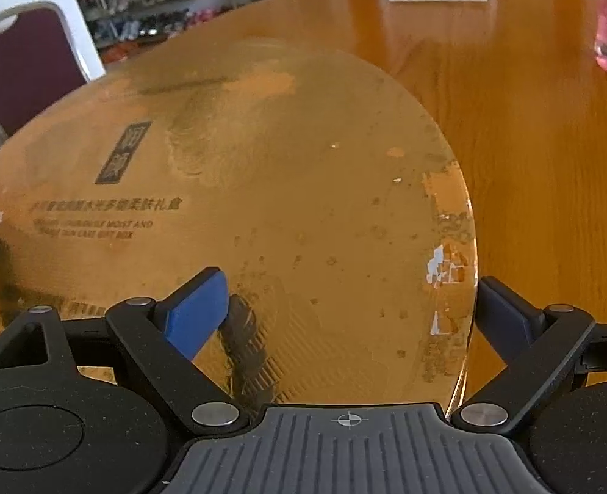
The estimated depth of the point at (79,21) from the camera is one hundred fifty-four centimetres.
The estimated depth of the point at (540,453) from the camera is five centimetres.
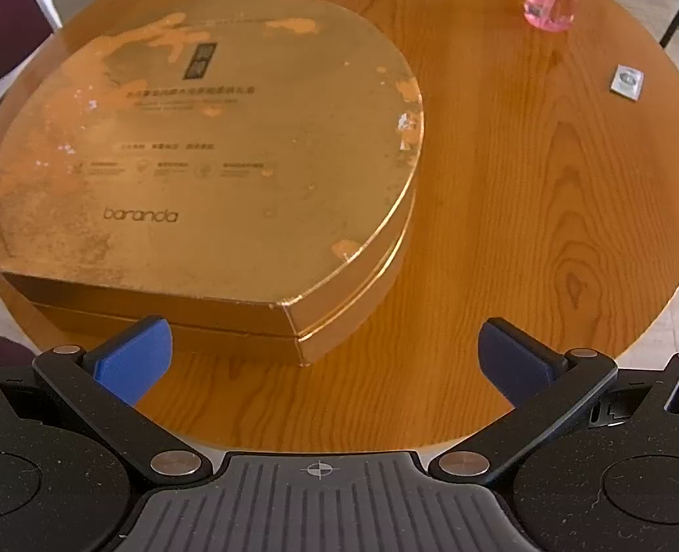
The estimated depth of the point at (229,294) from the camera is twenty-eight centimetres.
The estimated depth of the point at (138,158) from the camera is thirty-three centimetres.
